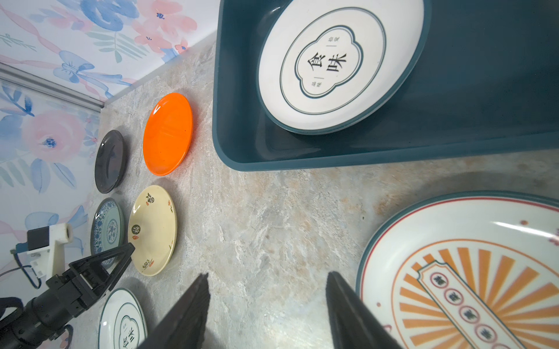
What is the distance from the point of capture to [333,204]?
0.217 m

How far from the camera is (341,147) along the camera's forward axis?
0.215m

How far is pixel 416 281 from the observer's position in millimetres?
169

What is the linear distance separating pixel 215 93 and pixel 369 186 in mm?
196

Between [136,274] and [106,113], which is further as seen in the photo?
[106,113]

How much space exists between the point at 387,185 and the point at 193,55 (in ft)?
1.325

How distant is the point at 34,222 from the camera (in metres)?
0.516

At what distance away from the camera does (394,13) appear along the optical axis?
0.186m

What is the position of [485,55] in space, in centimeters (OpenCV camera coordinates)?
(18.3, -9.2, 16.2)

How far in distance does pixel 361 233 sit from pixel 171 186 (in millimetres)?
329

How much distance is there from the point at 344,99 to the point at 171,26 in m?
0.376

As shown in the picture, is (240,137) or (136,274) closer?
(240,137)

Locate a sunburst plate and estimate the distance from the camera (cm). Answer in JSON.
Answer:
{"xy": [469, 272], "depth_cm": 15.3}

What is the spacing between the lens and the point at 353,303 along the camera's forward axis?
7.2 cm

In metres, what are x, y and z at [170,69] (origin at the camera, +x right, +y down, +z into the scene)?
(-0.204, -0.215, 0.427)

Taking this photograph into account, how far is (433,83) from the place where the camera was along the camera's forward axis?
0.588 feet

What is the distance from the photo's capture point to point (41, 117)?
0.548m

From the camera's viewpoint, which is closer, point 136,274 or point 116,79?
point 136,274
